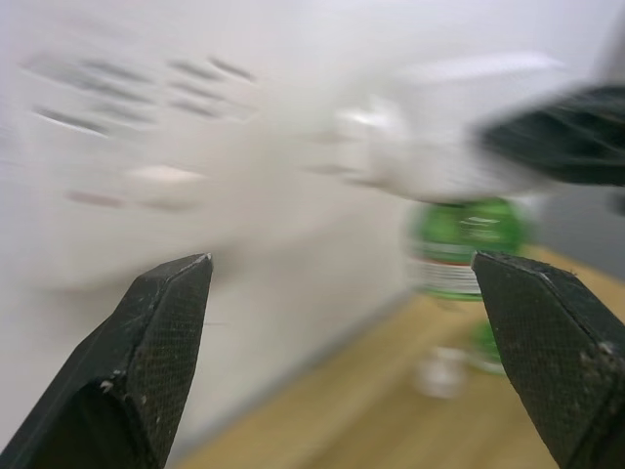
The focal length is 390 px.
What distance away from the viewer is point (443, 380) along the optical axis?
1.128ft

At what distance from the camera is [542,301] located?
7.3cm

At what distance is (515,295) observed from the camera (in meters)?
0.08

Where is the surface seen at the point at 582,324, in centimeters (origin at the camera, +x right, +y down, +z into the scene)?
(4.5, 1.5, 6.3)

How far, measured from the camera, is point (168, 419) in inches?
2.72

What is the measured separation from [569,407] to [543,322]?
0.57 inches

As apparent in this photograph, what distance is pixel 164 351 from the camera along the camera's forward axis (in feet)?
0.23

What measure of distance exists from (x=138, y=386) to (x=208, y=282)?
0.131 ft

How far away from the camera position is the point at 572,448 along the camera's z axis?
0.205 ft

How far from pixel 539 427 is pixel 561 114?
98 millimetres

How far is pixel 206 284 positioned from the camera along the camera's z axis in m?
0.10

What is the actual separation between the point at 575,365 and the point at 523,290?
0.062ft

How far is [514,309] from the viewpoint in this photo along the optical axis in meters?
0.08

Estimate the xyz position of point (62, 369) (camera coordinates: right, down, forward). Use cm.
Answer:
(-4.0, 2.2, 6.1)

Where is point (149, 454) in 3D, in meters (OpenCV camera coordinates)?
(-0.027, 0.037, 0.063)

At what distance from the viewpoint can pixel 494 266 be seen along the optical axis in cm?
9.2
